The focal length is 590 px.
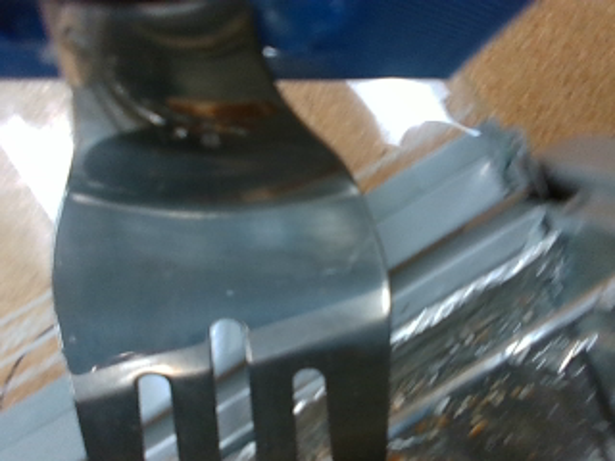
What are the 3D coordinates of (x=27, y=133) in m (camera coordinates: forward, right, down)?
(0.217, -0.106, -0.035)

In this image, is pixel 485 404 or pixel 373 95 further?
pixel 373 95

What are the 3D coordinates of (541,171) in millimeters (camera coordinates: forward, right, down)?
(171, 65, -16)

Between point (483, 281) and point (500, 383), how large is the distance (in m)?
0.05

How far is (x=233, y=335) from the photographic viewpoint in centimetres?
16.9

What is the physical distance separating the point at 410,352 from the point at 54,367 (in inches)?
5.77

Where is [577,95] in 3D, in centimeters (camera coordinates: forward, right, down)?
(25.2, 11.1, -5.7)

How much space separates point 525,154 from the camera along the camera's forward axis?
0.17 meters

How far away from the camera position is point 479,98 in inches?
9.65

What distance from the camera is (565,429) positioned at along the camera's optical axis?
7.78 inches

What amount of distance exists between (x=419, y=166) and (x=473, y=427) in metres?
0.09

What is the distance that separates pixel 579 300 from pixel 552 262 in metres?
0.05

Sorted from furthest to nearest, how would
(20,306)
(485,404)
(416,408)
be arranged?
(20,306) → (485,404) → (416,408)

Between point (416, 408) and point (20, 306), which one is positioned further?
point (20, 306)

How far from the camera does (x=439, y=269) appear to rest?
16.5 centimetres

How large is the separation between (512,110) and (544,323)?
0.15 m

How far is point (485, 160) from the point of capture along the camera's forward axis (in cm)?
17.5

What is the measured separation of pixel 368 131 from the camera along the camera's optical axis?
9.38 inches

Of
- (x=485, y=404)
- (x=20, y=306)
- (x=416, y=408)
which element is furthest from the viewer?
(x=20, y=306)

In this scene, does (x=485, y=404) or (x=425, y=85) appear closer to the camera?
(x=485, y=404)

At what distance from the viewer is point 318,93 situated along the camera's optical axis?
23.2 centimetres

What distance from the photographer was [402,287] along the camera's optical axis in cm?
16.6

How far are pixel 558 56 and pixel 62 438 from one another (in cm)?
23.2
